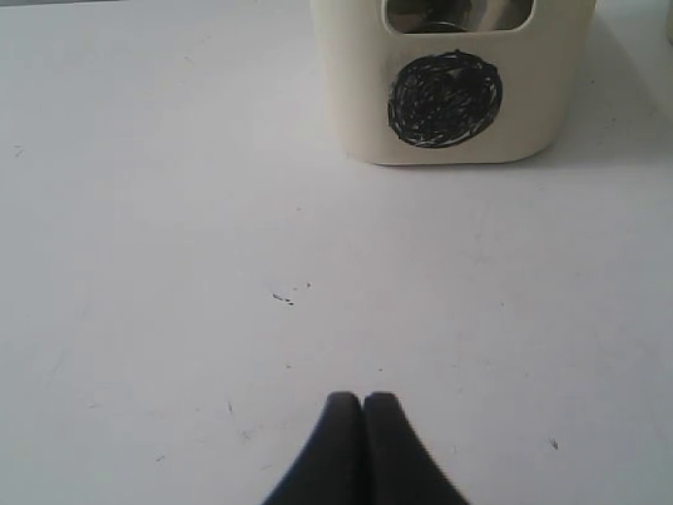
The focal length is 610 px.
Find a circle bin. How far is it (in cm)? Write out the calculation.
Location: (436, 80)
Opposite edges: (326, 82), (573, 82)
Apparent span = 573 - 326 = 247 px
Physical span ~ 14.4 cm
Depth = focal length * physical span / apparent span = 610 * 14.4 / 247 = 35.6 cm
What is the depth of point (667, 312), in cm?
30.4
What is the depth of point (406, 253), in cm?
34.3
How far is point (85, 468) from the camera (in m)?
0.251
